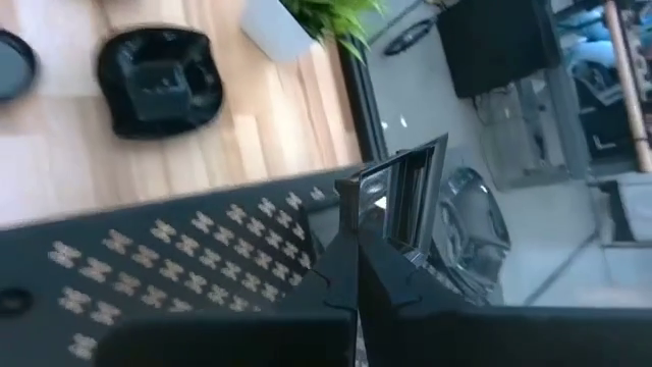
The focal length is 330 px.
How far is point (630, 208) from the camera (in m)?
3.553
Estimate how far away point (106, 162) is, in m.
0.239
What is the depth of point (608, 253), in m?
3.946
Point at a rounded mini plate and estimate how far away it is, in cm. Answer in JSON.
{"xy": [18, 62], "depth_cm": 20.8}
